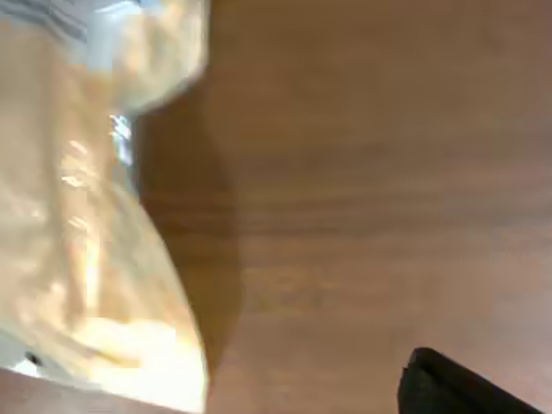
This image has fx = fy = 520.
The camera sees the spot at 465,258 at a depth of 20.8 cm.
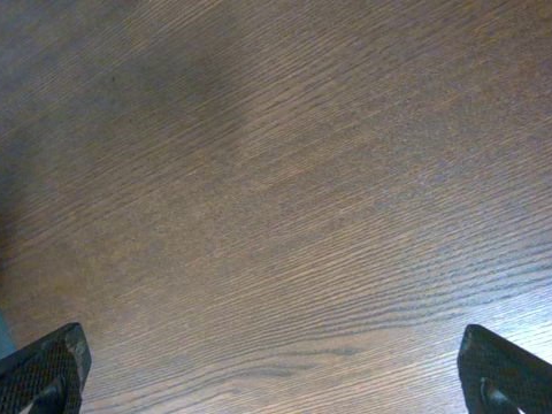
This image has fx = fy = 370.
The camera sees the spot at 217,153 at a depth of 28.3 cm.
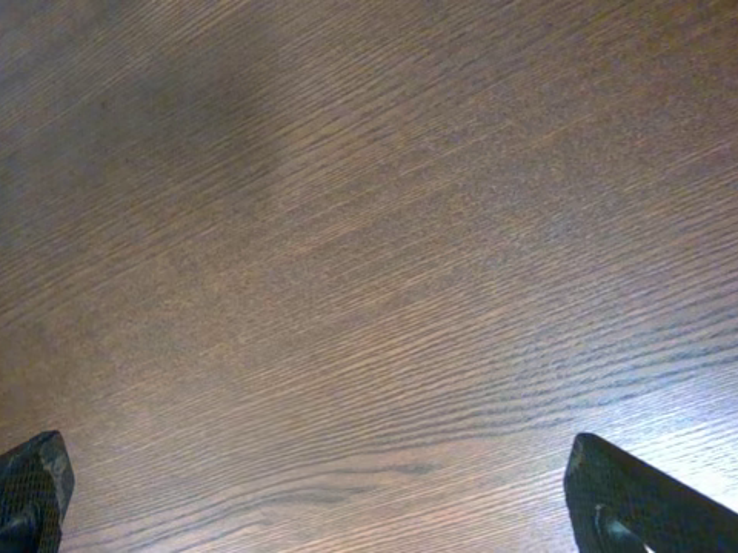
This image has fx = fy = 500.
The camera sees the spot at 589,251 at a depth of 25.4 cm.
